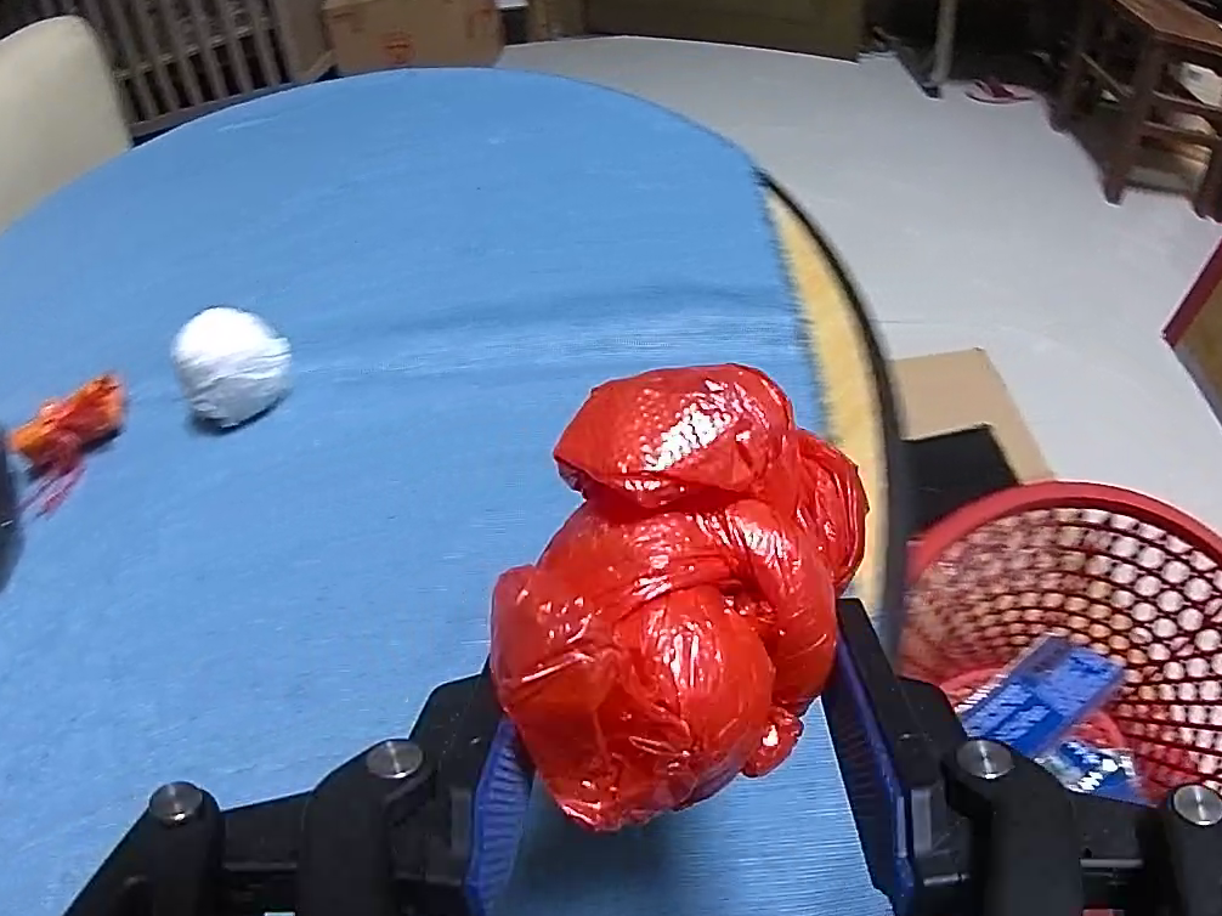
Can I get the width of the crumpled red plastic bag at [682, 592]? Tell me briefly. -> Maybe 4.6 centimeters.
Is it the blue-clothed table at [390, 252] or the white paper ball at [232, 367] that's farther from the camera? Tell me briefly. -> Probably the blue-clothed table.
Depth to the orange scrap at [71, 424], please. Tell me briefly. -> 30.5 centimeters.
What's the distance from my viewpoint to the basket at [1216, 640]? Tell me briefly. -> Maybe 32.3 centimeters.
